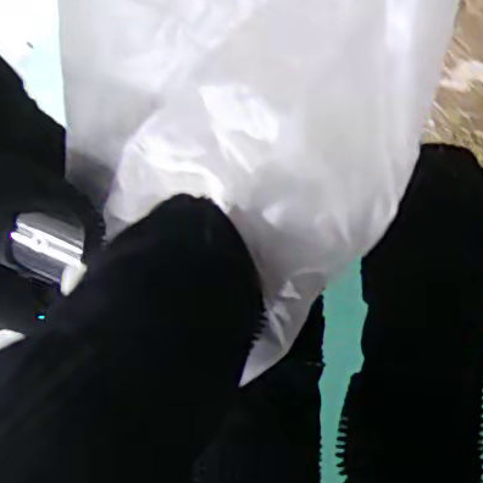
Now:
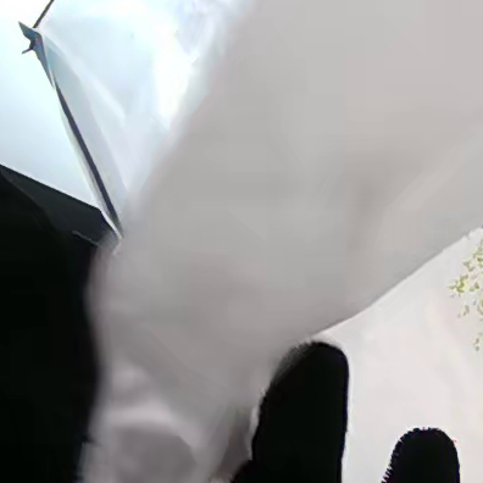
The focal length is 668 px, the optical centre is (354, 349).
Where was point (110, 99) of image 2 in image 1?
out of view
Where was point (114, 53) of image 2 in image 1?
out of view
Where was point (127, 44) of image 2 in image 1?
out of view
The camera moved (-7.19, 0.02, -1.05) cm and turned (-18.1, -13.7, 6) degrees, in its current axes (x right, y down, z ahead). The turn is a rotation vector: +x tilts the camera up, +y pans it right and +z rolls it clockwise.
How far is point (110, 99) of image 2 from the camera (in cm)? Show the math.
In image 1: out of view, so can't triangulate
Depth ≈ 250.6 cm
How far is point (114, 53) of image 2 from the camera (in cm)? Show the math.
In image 1: out of view, so can't triangulate
Depth ≈ 258.3 cm
